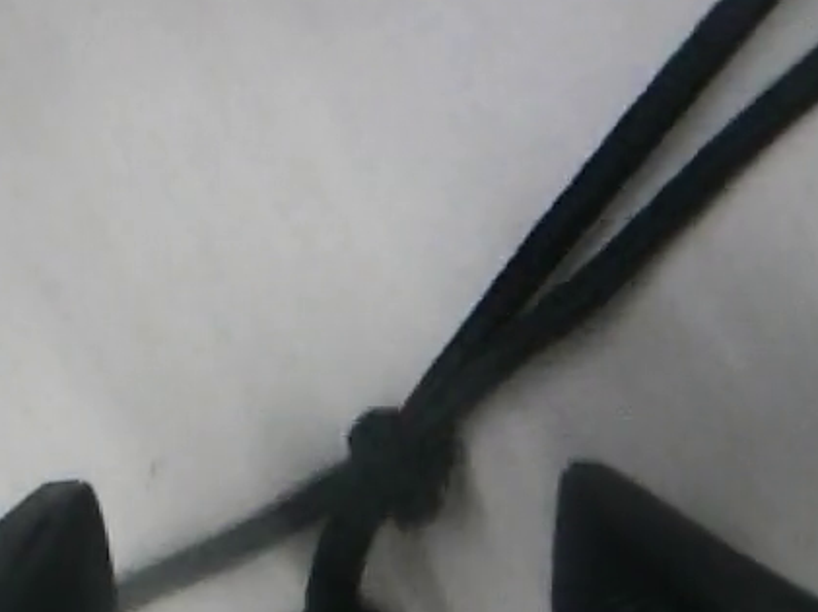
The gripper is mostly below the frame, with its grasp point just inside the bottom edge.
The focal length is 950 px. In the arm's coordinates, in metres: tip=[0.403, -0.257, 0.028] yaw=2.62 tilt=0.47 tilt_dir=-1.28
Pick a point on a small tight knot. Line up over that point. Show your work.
Small tight knot: at (383, 459)
Where the gripper would land: (421, 506)
Offset right in the image ≈ -0.006 m
Offset up in the image ≈ 0.008 m
Image right, in the arm's axes = (cos(yaw), sin(yaw)) = (cos(2.62), sin(2.62)) = (-0.867, 0.498)
Image up, in the arm's axes = (-sin(yaw), cos(yaw)) = (-0.498, -0.867)
Move = offset right × image right + offset up × image up = -0.006 × (-0.867, 0.498) + 0.008 × (-0.498, -0.867) = (0.001, -0.010) m
Target = tip + move = (0.403, -0.257) + (0.001, -0.010) = (0.404, -0.267) m
Distance to move = √(0.001² + (-0.010)²) = 0.010 m
Already lined up (within 0.02 m)? 0.010 < 0.02, so yes
